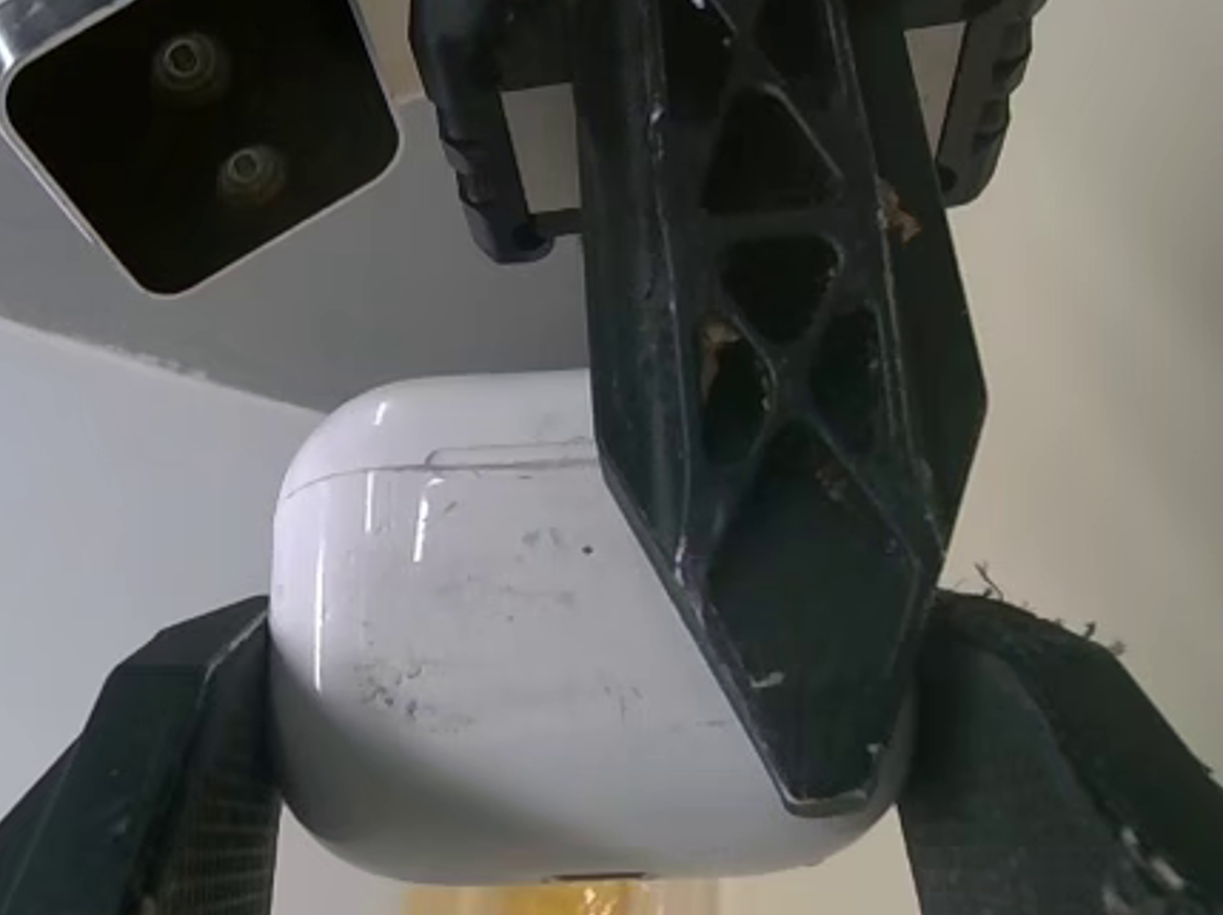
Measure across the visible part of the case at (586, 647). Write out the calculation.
Actual span ≈ 4.3 cm
Edge pixels: (575, 371), (596, 875)
Span in the image = √((596 − 575)² + (875 − 371)²) = 504 px
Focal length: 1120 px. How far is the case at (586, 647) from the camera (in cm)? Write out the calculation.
Distance from the camera = focal length × actual span / span in the image = 1120 × 4.3 / 504 = 9.6 cm
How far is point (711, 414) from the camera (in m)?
0.08
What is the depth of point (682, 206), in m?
0.08
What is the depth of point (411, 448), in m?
0.09
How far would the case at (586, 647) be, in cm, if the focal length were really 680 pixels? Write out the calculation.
Distance from the camera = focal length × actual span / span in the image = 680 × 4.3 / 504 = 5.8 cm
